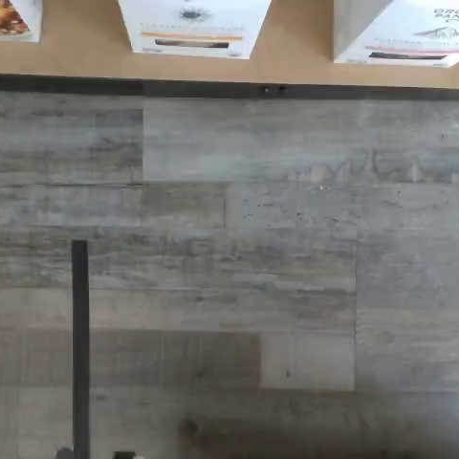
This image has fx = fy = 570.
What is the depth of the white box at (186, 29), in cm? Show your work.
Real span ≈ 11.9 cm
Endpoints: (126, 29), (260, 29)
Span in pixels = 260 - 126 = 134 px
Depth = focal length × real span / span in pixels = 570 × 11.9 / 134 = 50.6 cm
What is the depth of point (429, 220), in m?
0.661
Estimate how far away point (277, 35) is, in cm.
59.1
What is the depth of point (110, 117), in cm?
66.7
